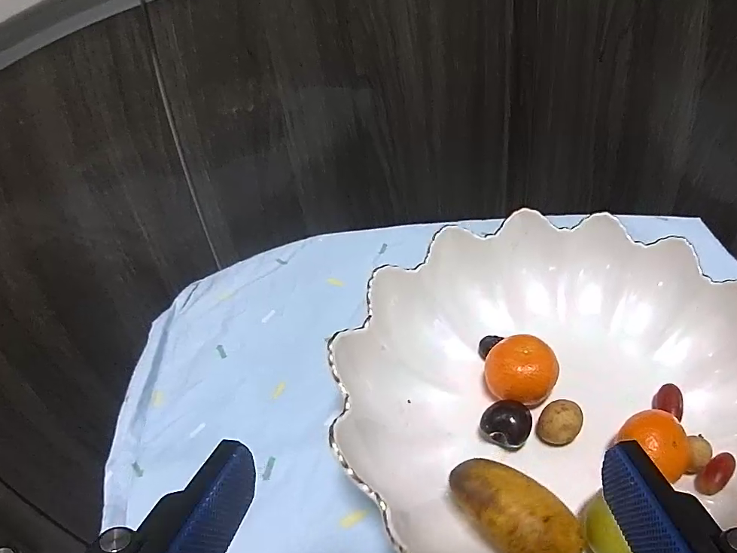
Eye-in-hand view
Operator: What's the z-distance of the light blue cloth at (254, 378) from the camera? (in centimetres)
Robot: Its depth is about 31.3cm.
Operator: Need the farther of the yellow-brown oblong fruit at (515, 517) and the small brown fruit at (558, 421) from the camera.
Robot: The small brown fruit is the more distant one.
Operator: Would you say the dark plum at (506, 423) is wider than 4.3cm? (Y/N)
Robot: N
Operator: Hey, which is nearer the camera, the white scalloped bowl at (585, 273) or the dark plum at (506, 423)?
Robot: the dark plum
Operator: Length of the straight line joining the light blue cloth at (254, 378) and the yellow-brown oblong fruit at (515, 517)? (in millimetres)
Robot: Looks like 209mm.
